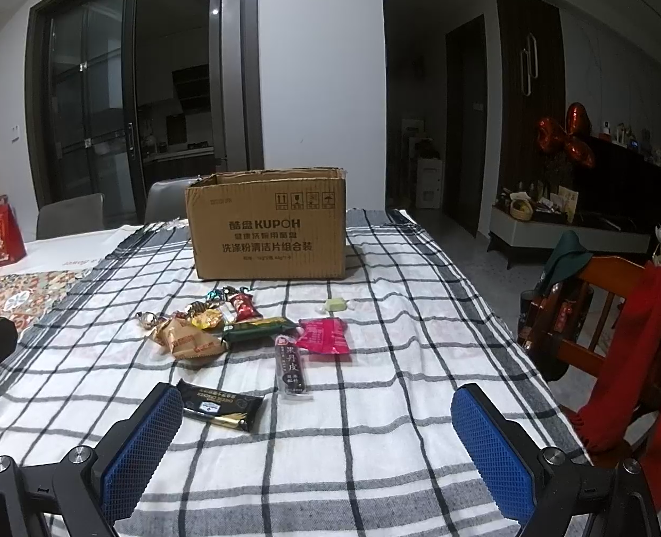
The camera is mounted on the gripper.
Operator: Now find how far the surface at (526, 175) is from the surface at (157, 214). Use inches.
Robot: Just about 102.1 in.
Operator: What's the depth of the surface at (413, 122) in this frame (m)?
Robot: The camera is 3.458 m from the surface at (413, 122).
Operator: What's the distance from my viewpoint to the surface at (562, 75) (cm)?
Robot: 187.6 cm from the camera.
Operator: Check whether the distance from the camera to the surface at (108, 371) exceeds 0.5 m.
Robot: nope
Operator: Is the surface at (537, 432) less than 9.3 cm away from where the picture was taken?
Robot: nope
